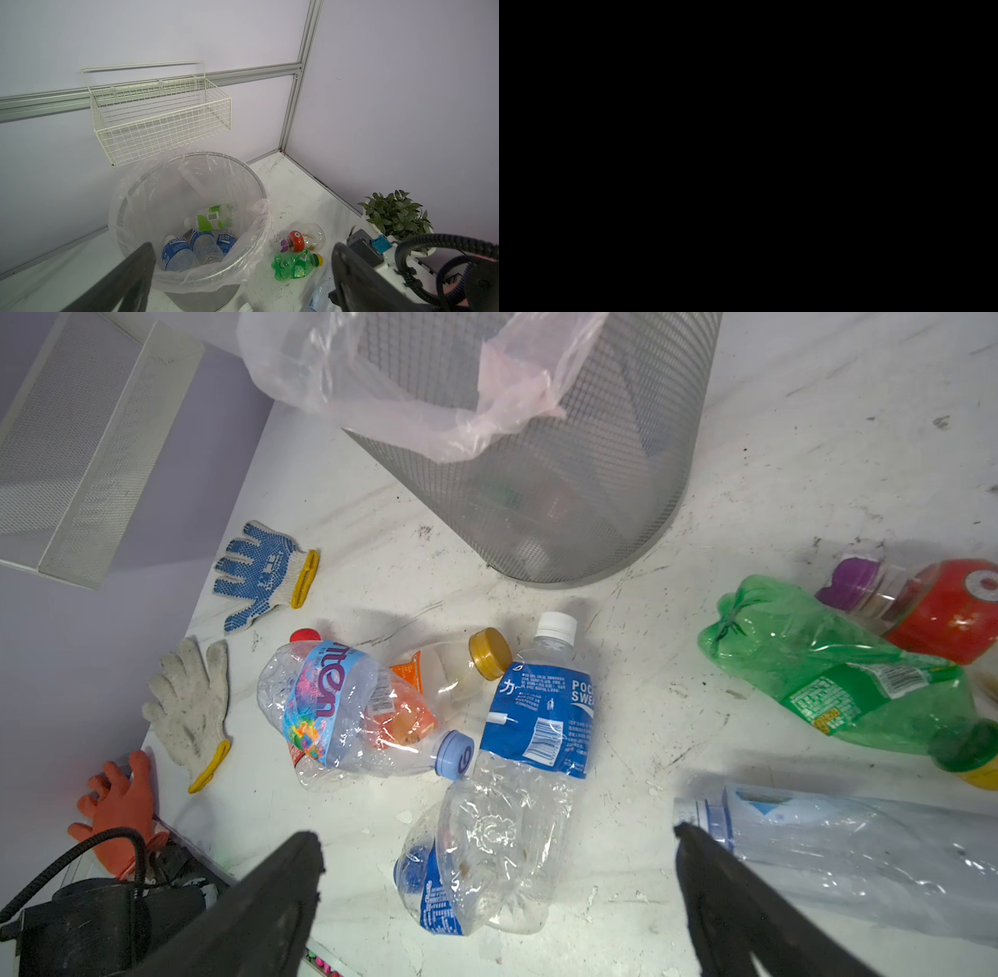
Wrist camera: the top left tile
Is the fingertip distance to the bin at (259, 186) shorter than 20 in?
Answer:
yes
